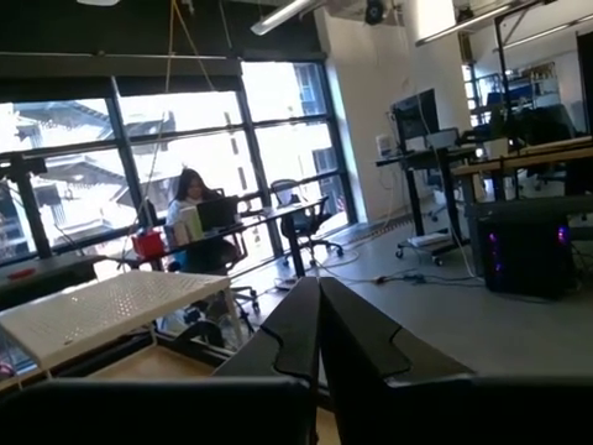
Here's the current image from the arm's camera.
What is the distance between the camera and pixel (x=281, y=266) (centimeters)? 404.9
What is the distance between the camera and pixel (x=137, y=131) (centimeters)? 364.0
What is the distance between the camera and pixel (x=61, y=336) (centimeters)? 42.3
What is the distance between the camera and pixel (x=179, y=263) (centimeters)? 266.6
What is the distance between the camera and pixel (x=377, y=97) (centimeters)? 507.2
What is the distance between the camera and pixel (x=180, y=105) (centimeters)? 391.4
